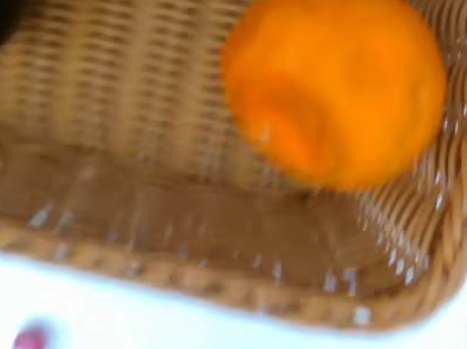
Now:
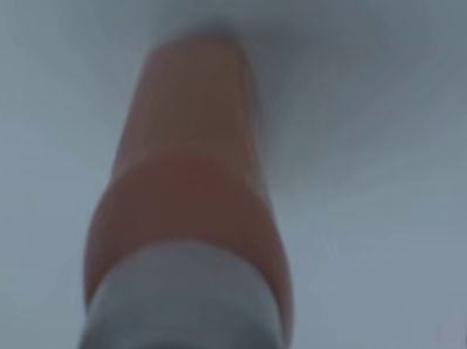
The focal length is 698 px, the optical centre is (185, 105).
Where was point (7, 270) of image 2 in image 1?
out of view
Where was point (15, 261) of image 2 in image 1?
out of view
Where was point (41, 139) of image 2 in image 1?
out of view
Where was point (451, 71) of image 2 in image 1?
out of view
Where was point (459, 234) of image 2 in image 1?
out of view
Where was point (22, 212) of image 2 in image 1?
out of view
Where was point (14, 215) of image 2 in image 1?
out of view
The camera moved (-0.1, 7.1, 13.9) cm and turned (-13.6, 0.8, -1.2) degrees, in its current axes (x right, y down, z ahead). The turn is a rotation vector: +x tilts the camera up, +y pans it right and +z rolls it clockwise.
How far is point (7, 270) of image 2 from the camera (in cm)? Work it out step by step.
Match in image 1: out of view, so can't triangulate
Depth by eye ≈ 22.6 cm
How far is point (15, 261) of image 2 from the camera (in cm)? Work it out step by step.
Match in image 1: out of view, so can't triangulate
Depth by eye ≈ 22.5 cm
